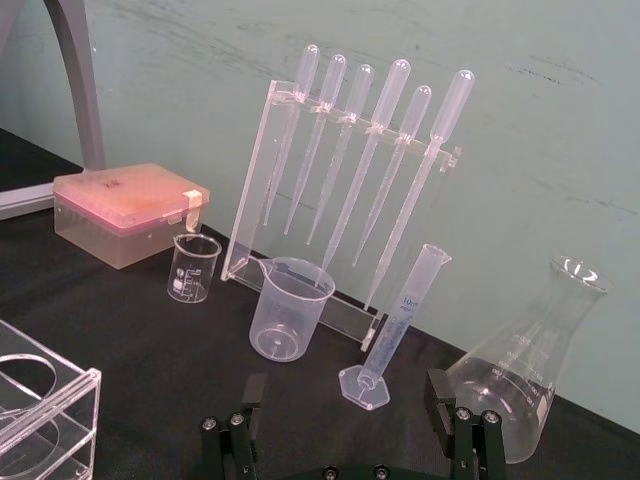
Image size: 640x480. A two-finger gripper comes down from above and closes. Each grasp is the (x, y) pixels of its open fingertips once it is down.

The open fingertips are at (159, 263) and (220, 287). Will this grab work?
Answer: Yes

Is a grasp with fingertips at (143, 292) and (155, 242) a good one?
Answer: No

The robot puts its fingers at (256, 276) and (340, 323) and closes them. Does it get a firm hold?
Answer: Yes

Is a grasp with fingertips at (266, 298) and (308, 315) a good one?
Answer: No

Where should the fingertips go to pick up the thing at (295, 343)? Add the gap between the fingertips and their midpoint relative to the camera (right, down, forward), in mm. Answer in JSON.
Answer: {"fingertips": [[237, 289], [336, 323]], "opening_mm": 83, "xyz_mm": [-29, 48, 313]}

